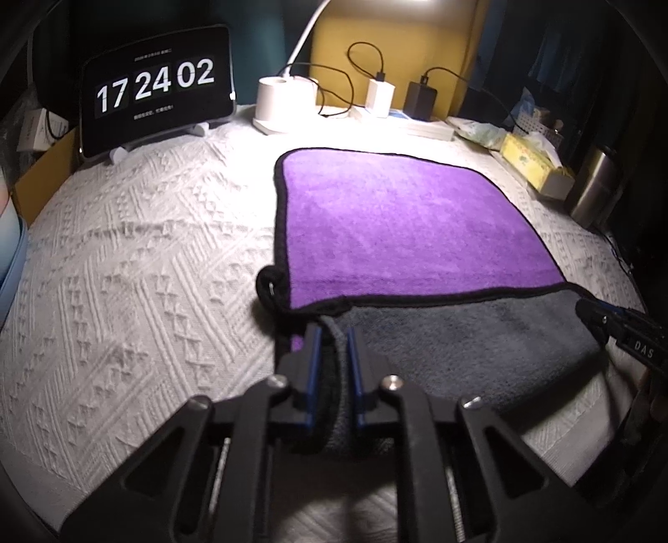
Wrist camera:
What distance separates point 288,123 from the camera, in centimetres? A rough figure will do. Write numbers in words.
thirty-two centimetres
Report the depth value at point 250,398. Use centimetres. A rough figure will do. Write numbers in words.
seven centimetres
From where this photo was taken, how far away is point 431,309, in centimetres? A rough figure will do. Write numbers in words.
fifteen centimetres
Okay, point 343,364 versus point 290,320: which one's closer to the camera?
point 343,364
